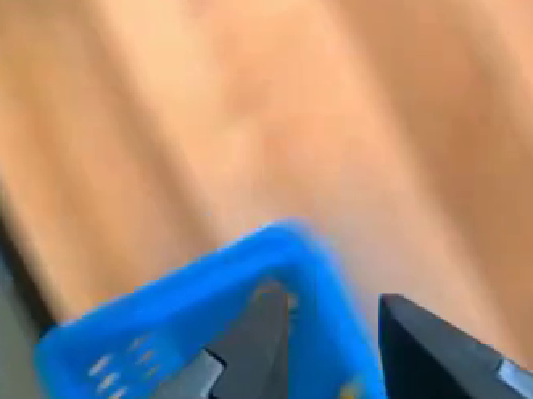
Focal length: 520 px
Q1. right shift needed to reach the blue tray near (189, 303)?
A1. no

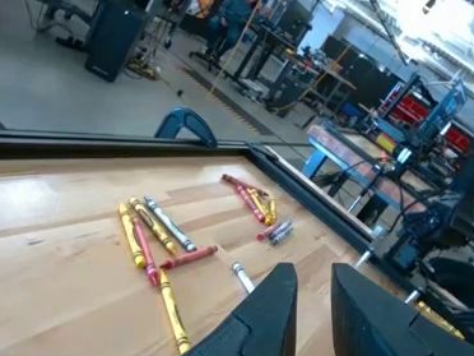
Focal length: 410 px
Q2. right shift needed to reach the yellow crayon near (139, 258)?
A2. no

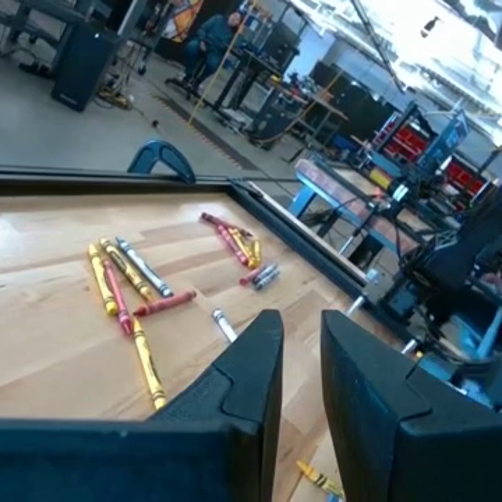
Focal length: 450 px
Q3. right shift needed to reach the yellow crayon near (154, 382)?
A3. no

